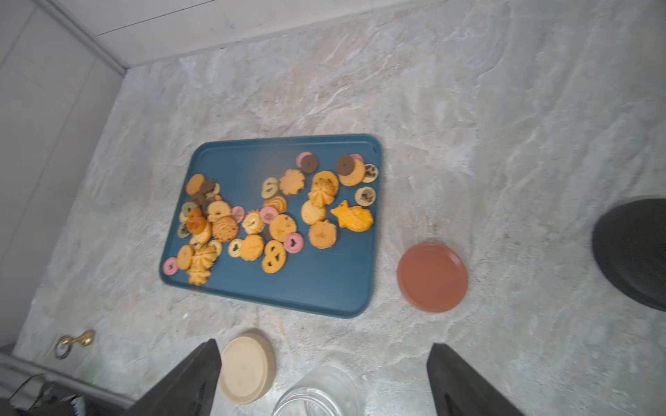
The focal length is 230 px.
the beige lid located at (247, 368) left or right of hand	left
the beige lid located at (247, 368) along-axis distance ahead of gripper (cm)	15.2
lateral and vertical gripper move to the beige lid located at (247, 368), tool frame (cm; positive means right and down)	-11.2, 24.4
